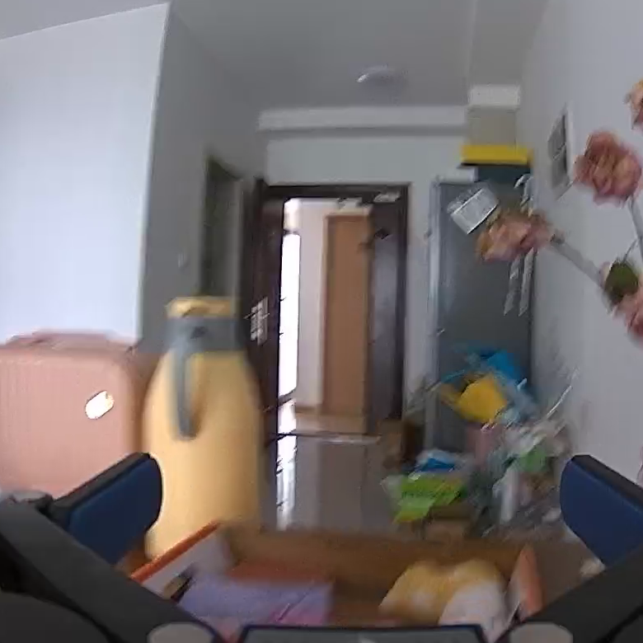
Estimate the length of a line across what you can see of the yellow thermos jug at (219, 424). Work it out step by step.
Physical span: about 13.8 cm
Edge pixels: (144, 427), (261, 423)
Span in the image = sqrt((261 - 144)^2 + (427 - 423)^2) = 117 px
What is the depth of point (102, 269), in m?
2.939
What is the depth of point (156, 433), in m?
0.666
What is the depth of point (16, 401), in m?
0.713
